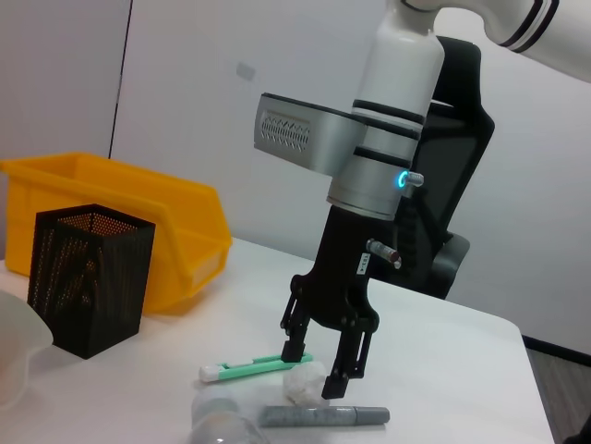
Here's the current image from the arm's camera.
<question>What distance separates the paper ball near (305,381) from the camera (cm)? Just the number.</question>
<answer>46</answer>
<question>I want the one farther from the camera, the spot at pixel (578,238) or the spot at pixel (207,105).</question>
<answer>spot at pixel (578,238)</answer>
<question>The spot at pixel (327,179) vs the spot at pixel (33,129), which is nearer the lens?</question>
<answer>spot at pixel (33,129)</answer>
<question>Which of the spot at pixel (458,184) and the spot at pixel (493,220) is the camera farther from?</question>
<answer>spot at pixel (493,220)</answer>
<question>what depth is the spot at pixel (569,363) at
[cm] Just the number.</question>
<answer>259</answer>
